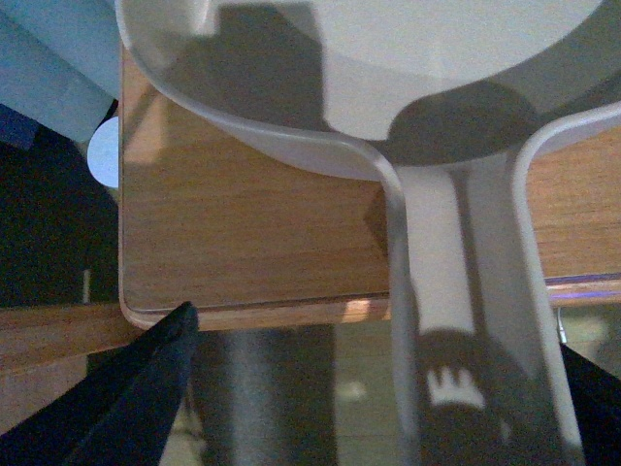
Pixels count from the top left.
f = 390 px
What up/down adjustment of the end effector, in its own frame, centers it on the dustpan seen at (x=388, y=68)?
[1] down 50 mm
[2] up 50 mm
2
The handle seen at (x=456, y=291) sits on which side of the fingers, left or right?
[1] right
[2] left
1
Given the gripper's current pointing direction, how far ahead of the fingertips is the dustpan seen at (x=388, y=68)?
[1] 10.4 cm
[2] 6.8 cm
1
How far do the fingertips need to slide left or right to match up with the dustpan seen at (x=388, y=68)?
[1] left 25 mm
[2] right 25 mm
2
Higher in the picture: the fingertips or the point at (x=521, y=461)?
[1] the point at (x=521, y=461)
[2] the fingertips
2
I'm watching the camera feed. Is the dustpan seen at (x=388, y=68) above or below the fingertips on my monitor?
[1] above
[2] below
1
